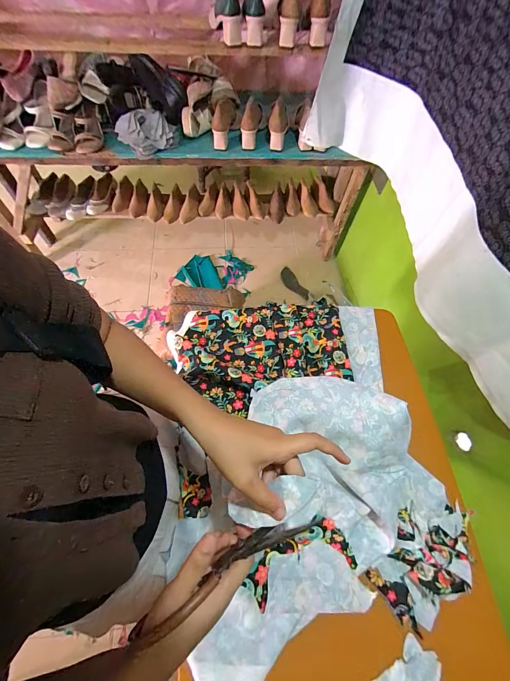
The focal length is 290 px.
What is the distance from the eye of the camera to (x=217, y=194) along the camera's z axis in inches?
54.49

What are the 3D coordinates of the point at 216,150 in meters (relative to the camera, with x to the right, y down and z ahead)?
(-0.135, -0.671, 1.023)

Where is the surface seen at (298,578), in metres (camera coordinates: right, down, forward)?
(0.065, 0.354, 0.430)

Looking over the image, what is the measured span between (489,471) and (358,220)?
1.05 m

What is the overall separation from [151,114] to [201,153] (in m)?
0.20

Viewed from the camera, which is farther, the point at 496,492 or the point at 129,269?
the point at 129,269

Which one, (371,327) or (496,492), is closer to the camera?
(371,327)

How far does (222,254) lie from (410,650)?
1538 mm

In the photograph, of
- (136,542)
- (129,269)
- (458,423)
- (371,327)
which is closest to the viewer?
(136,542)

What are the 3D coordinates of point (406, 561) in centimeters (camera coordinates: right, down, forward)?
(24.1, 35.1, 46.0)

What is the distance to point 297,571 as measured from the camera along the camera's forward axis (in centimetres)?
43.7

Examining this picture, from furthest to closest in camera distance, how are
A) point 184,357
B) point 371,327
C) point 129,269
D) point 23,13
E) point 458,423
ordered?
point 129,269, point 23,13, point 458,423, point 371,327, point 184,357

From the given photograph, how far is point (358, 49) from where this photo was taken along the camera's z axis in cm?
83.8

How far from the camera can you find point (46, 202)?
1.27m

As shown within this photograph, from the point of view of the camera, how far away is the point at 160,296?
152.0 cm

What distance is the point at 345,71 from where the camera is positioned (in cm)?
86.7

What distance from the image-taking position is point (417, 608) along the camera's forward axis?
17.11 inches

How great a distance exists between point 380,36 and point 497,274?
0.78 metres

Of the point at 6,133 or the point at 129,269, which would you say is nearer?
the point at 6,133

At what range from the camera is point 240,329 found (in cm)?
61.9

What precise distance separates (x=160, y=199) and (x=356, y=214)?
93.0 cm

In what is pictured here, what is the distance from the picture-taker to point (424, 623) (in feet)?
1.40

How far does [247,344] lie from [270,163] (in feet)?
2.62
